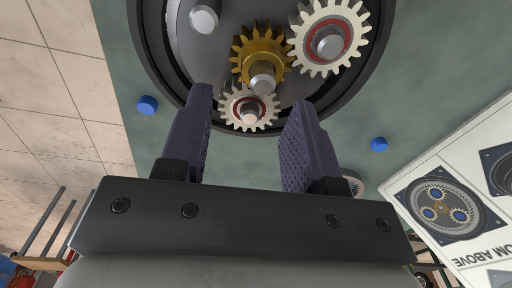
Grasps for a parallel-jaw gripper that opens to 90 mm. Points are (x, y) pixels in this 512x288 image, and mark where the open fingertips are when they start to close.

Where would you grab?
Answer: [[128, 93], [168, 111]]

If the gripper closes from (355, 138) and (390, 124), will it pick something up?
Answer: No

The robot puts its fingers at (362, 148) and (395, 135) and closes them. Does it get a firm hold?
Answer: Yes

